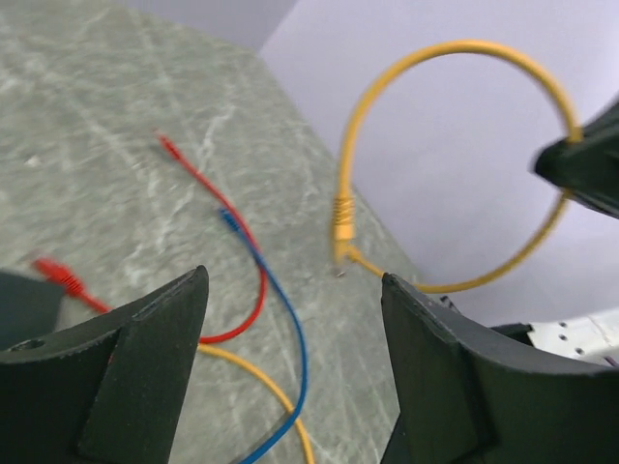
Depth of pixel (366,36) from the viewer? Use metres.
0.770 metres
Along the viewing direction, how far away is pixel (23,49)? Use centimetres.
37.7 centimetres
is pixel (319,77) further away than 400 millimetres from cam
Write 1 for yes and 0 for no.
1
